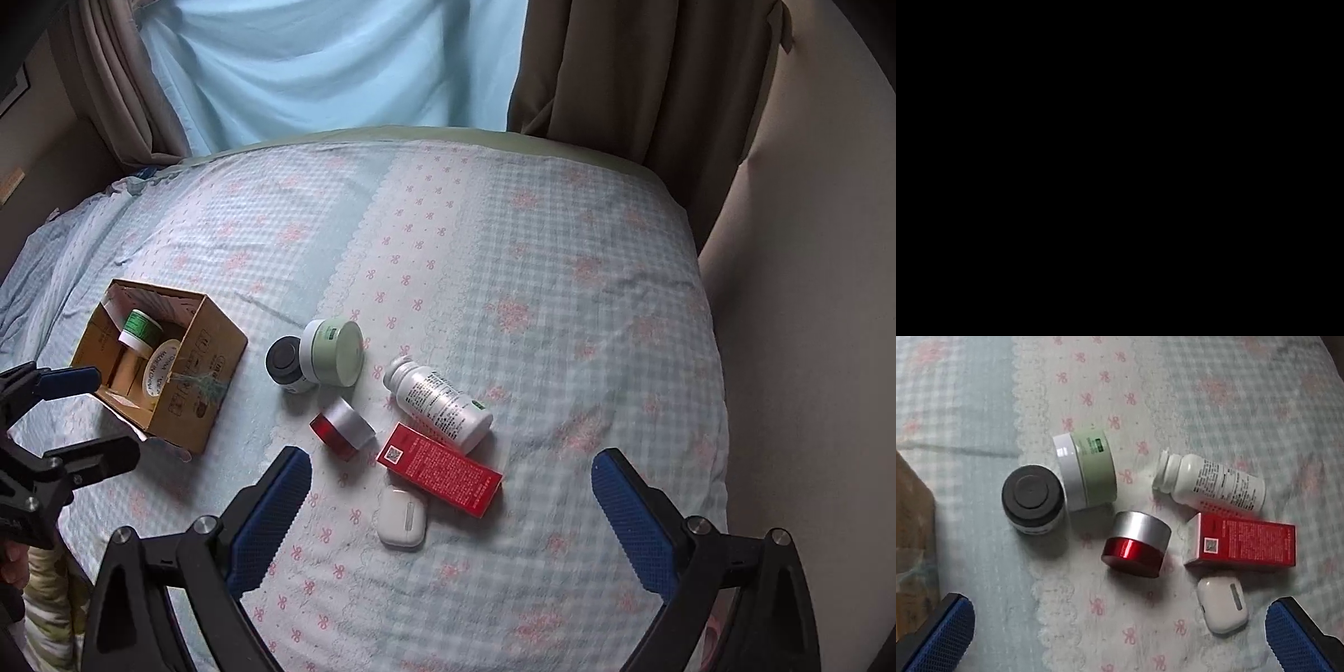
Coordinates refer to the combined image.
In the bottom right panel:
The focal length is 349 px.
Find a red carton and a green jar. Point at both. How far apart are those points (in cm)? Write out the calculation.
Red carton: pixel (1243, 545), depth ≈ 29.4 cm
Green jar: pixel (1088, 468), depth ≈ 27.4 cm
Difference in the image plane ≈ 14.9 cm
Depth difference = 29.4 − 27.4 = 2.0 cm
Straight-line distance = √(difference in the image plane² + depth difference²) = √(14.9² + 2.0²) = 15.0 cm
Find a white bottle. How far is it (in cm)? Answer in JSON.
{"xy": [1212, 483], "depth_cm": 30.5}
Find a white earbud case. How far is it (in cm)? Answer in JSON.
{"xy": [1223, 606], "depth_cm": 29.6}
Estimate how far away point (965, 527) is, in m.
0.300
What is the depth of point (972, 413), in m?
0.335
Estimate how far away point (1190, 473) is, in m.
0.308
